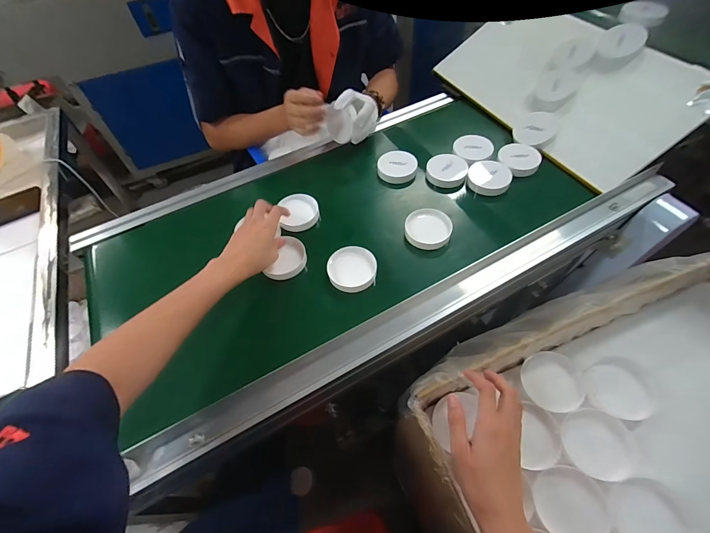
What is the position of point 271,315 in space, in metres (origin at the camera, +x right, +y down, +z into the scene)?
(-0.132, 0.078, 0.534)

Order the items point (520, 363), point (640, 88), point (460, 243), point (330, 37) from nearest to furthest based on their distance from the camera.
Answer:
1. point (520, 363)
2. point (460, 243)
3. point (640, 88)
4. point (330, 37)

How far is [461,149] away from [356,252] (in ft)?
1.069

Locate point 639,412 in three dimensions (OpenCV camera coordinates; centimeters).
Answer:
(35.6, 18.3, 42.2)

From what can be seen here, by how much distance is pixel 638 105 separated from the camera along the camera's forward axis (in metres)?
0.614

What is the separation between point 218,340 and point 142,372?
152mm

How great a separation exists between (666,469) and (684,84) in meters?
0.636

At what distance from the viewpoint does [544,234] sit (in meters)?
0.549

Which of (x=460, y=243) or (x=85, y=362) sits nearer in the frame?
(x=85, y=362)

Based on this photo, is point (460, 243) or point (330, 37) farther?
point (330, 37)

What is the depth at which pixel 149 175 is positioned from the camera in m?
1.727

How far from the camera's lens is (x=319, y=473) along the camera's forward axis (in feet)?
3.318

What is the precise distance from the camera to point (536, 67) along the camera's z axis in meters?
0.721

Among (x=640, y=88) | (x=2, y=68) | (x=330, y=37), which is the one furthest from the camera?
(x=2, y=68)

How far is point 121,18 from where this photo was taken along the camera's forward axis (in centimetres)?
128.7

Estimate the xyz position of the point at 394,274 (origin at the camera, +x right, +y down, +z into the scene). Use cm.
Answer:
(6.6, 1.4, 56.2)

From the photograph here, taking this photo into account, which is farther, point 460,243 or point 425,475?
point 460,243

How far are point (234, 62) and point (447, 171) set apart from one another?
1.744ft

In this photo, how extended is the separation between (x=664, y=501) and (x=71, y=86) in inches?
79.97

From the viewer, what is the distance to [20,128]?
102.3 centimetres

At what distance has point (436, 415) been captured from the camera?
1.460 ft

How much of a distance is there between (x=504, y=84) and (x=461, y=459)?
764 millimetres

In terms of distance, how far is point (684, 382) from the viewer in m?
0.482
